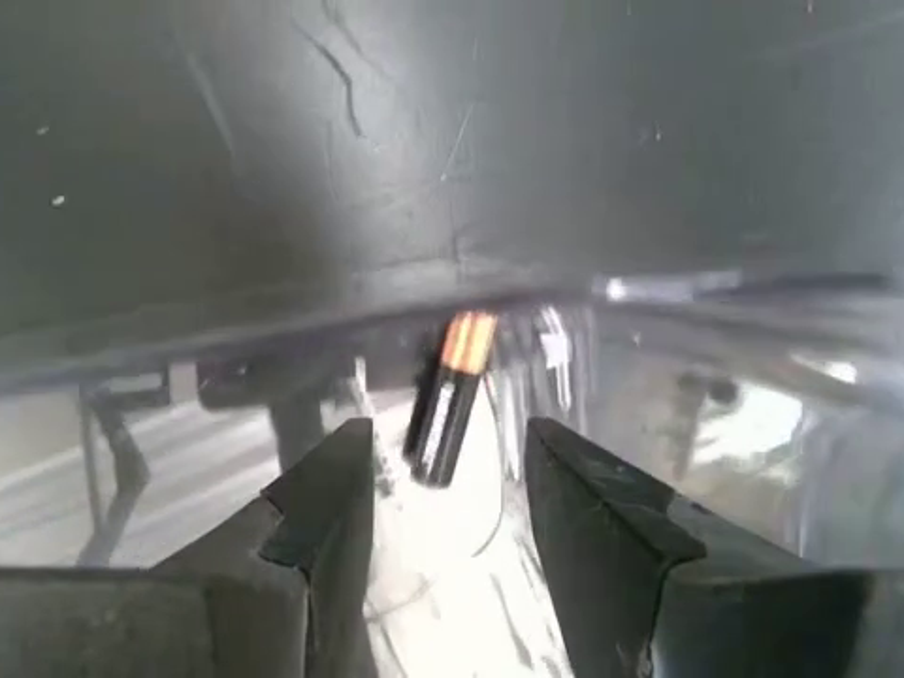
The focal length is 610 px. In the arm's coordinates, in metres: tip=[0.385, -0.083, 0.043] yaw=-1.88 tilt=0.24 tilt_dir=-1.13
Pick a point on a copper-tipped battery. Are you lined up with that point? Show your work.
Copper-tipped battery: pixel (441, 413)
Where the gripper would land: (399, 379)
Error right in the picture ≈ 0.010 m
Error up in the picture ≈ -0.007 m
Picture right, in the arm's axes = (cos(yaw), sin(yaw)) = (cos(-1.88), sin(-1.88)) = (-0.304, -0.953)
Picture up, in the arm's axes = (-sin(yaw), cos(yaw)) = (0.953, -0.304)
Move = error right * picture right + error up * picture up = 0.010 * (-0.304, -0.953) + (-0.007) * (0.953, -0.304) = (-0.010, -0.007) m
Goal = tip + move = (0.385, -0.083) + (-0.010, -0.007) = (0.375, -0.090) m
Distance to move = sqrt((-0.010)^2 + (-0.007)^2) = 0.012 m
Lined up (within 0.02 m)? 0.012 < 0.02, so yes
